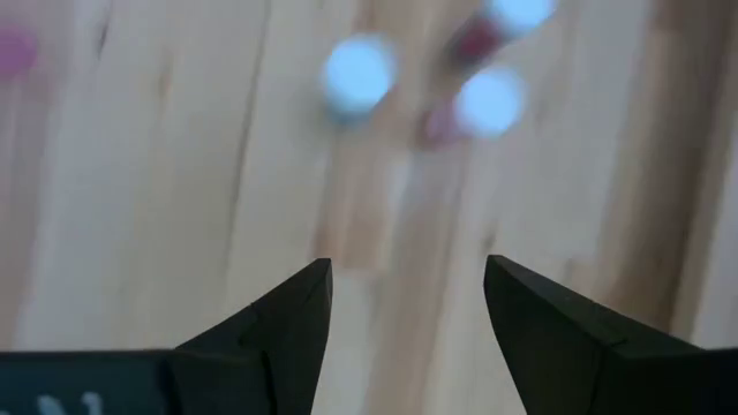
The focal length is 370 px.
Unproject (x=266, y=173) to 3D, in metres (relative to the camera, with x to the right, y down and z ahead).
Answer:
(-0.057, -0.019, 0.200)

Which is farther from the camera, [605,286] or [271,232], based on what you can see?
[605,286]

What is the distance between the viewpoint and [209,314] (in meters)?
0.200

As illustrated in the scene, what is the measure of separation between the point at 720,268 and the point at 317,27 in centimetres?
24.8

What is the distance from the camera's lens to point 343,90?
0.145m

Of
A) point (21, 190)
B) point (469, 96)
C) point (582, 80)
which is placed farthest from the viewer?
point (582, 80)

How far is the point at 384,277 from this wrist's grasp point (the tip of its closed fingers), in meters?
0.106

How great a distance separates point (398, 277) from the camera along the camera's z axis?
215mm

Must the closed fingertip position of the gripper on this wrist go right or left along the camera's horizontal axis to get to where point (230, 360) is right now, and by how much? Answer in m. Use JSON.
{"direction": "left", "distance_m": 0.029}

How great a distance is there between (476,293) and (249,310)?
17.6cm

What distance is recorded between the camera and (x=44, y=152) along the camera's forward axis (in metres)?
0.183

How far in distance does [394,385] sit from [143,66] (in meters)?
0.221

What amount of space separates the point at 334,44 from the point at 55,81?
0.139m

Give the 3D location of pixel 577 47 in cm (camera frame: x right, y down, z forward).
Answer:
(12.2, -9.7, 22.2)

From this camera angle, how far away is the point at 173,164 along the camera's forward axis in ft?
0.631

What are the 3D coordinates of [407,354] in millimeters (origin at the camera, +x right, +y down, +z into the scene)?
(20, 85, 218)

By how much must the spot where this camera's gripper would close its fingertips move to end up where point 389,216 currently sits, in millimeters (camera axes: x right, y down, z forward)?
(-2, -15, 102)

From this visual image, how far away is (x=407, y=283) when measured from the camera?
216 millimetres

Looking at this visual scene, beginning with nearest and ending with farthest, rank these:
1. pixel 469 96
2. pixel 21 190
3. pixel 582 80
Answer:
1. pixel 469 96
2. pixel 21 190
3. pixel 582 80

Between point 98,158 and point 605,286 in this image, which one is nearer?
point 98,158

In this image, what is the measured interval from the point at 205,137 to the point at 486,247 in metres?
0.168

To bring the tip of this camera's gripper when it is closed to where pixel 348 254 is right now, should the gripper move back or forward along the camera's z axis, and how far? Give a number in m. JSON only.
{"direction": "forward", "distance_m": 0.100}

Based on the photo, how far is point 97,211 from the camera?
188 millimetres

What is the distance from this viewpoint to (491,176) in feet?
0.720

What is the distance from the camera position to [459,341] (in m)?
0.223

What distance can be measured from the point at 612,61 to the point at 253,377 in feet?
0.867

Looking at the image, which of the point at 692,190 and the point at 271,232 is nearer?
the point at 271,232
